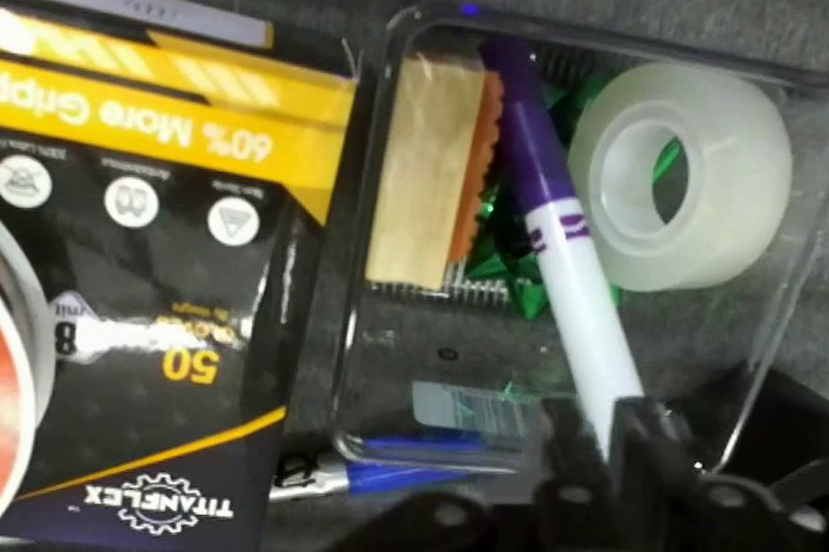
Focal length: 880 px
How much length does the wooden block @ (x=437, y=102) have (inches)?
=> 2.0 inches
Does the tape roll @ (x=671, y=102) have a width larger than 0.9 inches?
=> yep
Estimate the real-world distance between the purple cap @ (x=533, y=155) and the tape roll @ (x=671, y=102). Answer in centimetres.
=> 3.5 centimetres
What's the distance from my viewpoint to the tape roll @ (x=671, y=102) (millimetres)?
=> 203 millimetres
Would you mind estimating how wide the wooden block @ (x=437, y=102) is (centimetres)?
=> 1.9 centimetres
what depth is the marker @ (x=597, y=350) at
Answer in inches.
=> 8.2 inches
